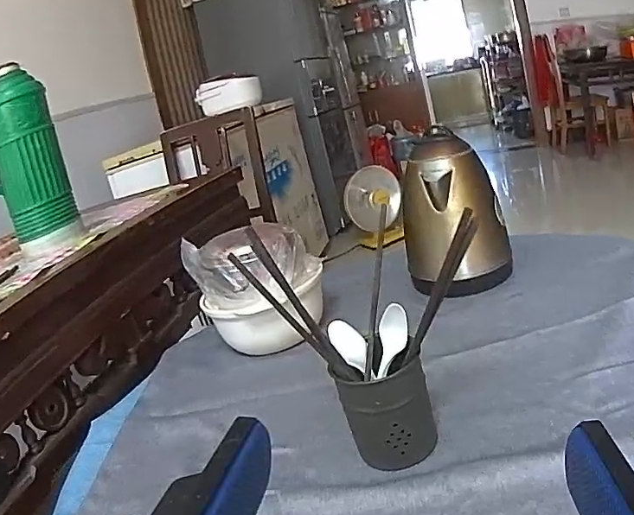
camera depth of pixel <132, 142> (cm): 249.9
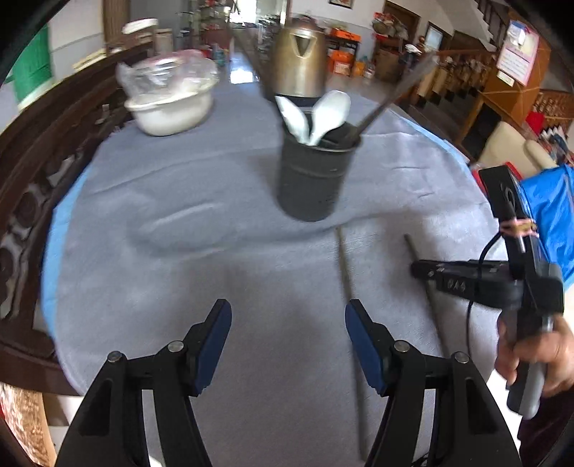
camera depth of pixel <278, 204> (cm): 26.1
